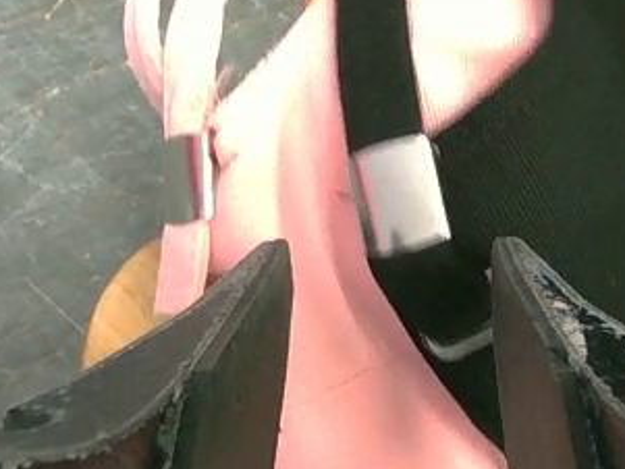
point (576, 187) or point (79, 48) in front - Point (576, 187)
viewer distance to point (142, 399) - 0.083 m
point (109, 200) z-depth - 0.393 m
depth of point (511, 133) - 0.163 m
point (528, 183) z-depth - 0.163 m
